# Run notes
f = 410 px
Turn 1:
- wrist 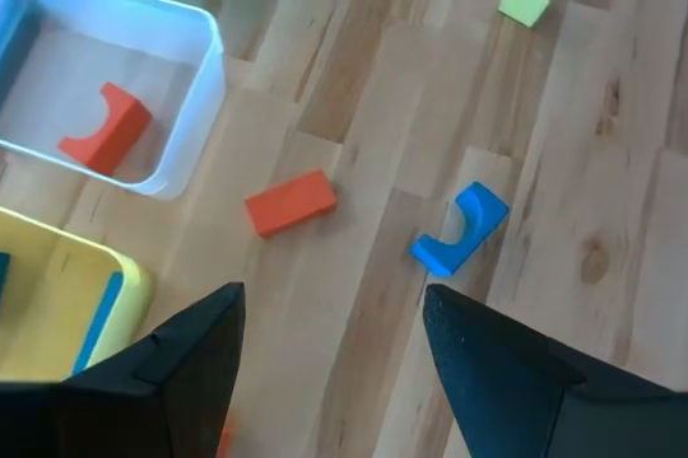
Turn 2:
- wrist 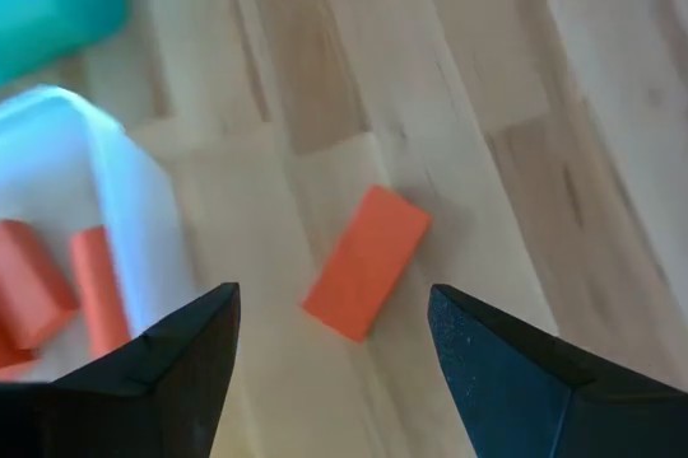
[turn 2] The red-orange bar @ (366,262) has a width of 2.9 centimetres.
